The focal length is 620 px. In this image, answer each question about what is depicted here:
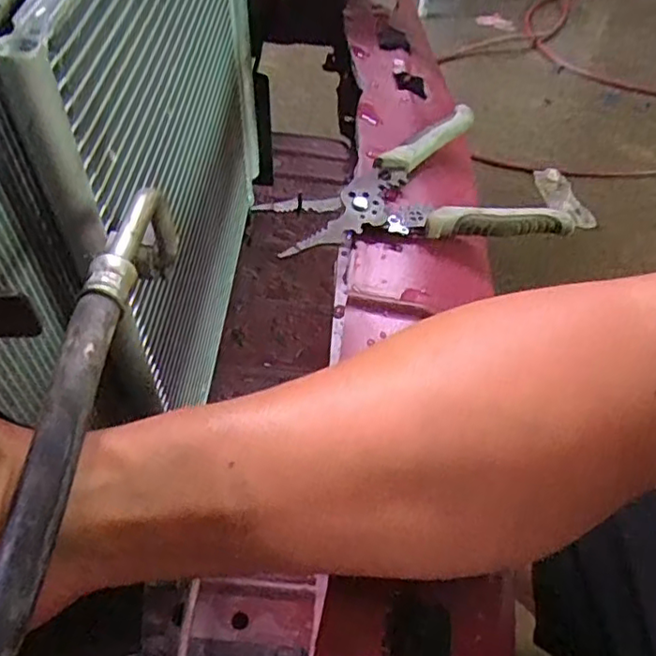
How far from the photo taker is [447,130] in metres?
0.450

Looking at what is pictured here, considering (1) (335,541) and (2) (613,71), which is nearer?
(1) (335,541)

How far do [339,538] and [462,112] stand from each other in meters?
0.348

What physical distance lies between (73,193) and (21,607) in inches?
7.33

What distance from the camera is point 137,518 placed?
21.5cm

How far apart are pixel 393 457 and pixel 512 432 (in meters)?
0.046

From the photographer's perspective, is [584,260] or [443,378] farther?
[584,260]

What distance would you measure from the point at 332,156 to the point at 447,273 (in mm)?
553

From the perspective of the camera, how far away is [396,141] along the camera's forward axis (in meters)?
0.469

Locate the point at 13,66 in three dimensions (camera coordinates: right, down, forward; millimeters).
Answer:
(-121, -101, 237)

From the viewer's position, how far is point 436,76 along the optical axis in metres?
0.538

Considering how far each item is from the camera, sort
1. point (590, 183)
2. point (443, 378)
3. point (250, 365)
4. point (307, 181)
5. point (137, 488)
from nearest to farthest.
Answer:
point (137, 488), point (443, 378), point (250, 365), point (307, 181), point (590, 183)

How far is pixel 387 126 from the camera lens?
0.472 meters

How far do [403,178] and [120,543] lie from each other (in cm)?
29.7

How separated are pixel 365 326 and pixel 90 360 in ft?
0.566

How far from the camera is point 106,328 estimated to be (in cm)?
22.3

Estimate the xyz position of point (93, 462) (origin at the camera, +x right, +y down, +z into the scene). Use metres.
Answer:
(-0.082, 0.047, 0.215)

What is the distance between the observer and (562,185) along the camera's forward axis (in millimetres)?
1348

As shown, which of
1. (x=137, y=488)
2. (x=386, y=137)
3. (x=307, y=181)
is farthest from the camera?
(x=307, y=181)

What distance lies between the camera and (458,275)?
392 millimetres

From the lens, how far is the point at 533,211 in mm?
402

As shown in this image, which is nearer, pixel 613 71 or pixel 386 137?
pixel 386 137

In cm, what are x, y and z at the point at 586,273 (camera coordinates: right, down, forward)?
(50.5, -10.7, 120.6)
